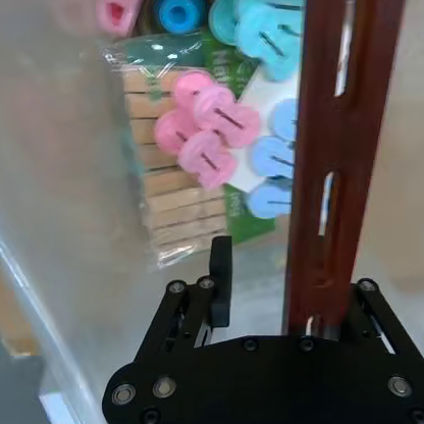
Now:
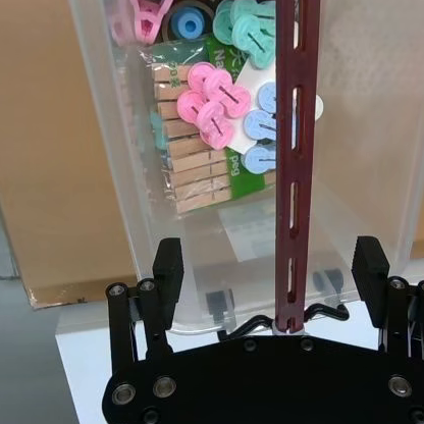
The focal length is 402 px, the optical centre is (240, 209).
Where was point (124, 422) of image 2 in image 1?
on the gripper
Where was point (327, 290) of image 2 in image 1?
hidden
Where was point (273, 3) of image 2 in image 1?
out of view
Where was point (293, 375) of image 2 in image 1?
on the gripper
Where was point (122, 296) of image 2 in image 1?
on the gripper
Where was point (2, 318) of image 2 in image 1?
hidden
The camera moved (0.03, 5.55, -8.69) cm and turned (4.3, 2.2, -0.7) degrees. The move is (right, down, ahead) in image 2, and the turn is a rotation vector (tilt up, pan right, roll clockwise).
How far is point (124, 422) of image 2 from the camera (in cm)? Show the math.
In image 1: it moves with the camera, so can't triangulate
Estimated depth ≈ 10.2 cm
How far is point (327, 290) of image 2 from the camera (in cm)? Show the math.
In image 1: hidden, so can't triangulate
Estimated depth ≈ 30.8 cm
